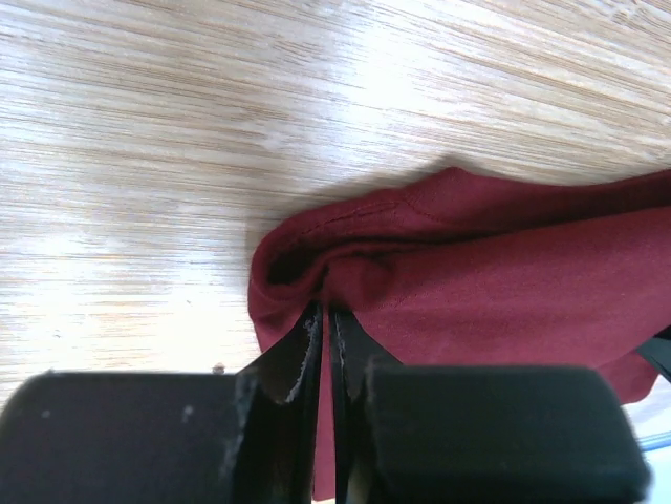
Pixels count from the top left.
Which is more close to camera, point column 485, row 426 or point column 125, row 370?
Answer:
point column 485, row 426
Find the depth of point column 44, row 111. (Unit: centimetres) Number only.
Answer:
8.6
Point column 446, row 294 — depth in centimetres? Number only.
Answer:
14.2
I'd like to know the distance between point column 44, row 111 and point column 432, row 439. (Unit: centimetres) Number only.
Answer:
9.9
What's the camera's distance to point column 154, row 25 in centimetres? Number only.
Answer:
8.0
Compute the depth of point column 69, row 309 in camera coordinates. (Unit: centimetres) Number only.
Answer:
12.7
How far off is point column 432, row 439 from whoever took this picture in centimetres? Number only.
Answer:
3.1
